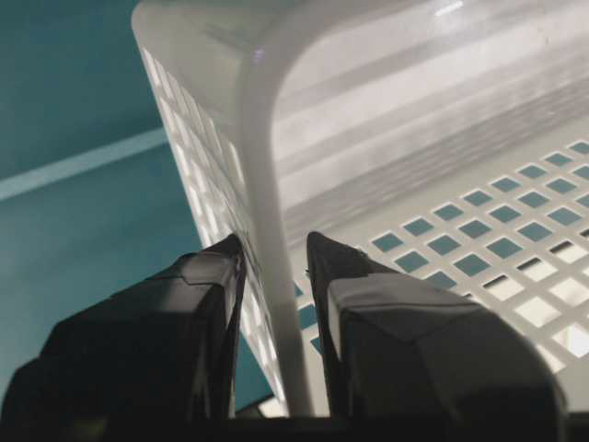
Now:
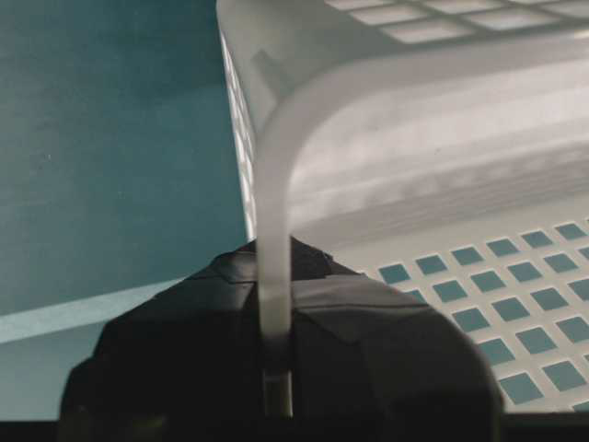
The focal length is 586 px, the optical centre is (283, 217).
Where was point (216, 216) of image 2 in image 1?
[85, 128]
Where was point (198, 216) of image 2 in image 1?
[75, 129]
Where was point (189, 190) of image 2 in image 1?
[66, 114]
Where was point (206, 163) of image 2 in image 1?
[73, 98]
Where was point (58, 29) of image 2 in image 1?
out of view
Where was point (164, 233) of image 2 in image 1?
[57, 141]
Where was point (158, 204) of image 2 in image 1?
[51, 124]
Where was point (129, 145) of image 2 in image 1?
[29, 92]
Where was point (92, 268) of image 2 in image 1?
[20, 167]
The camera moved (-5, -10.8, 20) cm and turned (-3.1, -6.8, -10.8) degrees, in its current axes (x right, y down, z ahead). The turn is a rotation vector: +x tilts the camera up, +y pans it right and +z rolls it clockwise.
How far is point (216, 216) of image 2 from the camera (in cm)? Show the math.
In image 1: (85, 128)
Lens distortion: small
With the camera's turn undone = (85, 128) rotated by (3.1, 6.8, 10.8) degrees = (180, 70)
Parallax in y = 70 - 216 = -146 px
Pixels from centre = 70 - 217 = -147 px
Depth = (focal length * move down - pixels from centre * move ahead) / parallax = (586 * (-10.8) - (-147) * 20) / (-146) = (-6328.8 - (-2940)) / (-146) = -3388.8 / (-146) = 23.2 cm
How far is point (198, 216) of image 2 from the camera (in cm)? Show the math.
In image 1: (75, 129)
Lens distortion: small
With the camera's turn undone = (75, 129) rotated by (3.1, 6.8, 10.8) degrees = (171, 69)
Parallax in y = 69 - 216 = -147 px
Pixels from centre = 69 - 217 = -148 px
Depth = (focal length * move down - pixels from centre * move ahead) / parallax = (586 * (-10.8) - (-148) * 20) / (-147) = (-6328.8 - (-2960)) / (-147) = -3368.8 / (-147) = 22.9 cm
